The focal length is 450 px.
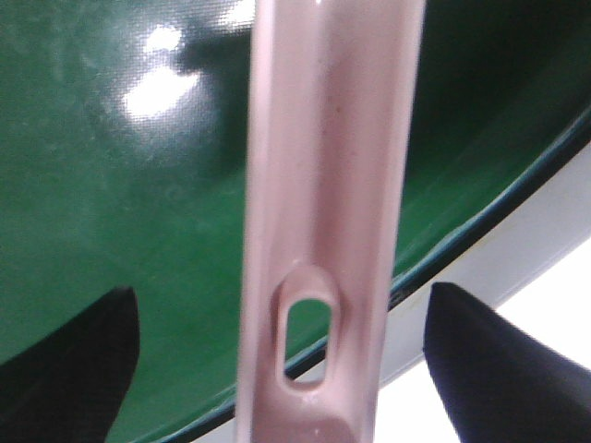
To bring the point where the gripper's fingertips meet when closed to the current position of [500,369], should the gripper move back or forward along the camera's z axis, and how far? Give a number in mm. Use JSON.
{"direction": "back", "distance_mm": 36}

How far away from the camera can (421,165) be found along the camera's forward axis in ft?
0.560

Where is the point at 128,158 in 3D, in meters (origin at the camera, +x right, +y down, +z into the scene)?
(-0.059, -0.016, 0.174)

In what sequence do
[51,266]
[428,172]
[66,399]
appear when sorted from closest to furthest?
[66,399] < [428,172] < [51,266]

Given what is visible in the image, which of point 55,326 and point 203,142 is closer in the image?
point 203,142

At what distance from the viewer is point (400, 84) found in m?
0.107

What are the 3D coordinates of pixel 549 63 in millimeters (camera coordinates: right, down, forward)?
(87, -45, 151)

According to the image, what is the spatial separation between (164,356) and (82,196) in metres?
0.094

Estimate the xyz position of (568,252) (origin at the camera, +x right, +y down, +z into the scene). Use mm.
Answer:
(86, 16, 139)

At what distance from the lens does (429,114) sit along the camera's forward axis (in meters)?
0.161

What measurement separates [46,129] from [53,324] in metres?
0.102

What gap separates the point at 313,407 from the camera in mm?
114

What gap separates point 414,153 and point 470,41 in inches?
1.62

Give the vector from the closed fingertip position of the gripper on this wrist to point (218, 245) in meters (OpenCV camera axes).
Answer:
(-0.028, -0.011, 0.072)

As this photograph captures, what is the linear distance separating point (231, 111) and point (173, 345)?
12.5cm

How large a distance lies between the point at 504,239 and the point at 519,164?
29 millimetres

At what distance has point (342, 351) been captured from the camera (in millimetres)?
111

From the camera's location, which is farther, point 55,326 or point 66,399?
point 55,326

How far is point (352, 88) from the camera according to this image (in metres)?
0.108

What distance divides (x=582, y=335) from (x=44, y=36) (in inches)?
8.16

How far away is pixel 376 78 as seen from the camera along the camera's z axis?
10.6 centimetres

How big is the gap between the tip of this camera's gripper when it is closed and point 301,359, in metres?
0.110

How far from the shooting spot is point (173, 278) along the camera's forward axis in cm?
20.3

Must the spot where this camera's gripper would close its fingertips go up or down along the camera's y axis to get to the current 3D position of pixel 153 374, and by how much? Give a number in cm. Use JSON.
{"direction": "down", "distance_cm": 5.9}

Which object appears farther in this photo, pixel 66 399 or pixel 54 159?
pixel 54 159

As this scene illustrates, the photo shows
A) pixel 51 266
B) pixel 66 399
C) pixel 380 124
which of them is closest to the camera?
pixel 66 399

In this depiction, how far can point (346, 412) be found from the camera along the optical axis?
11.2 centimetres
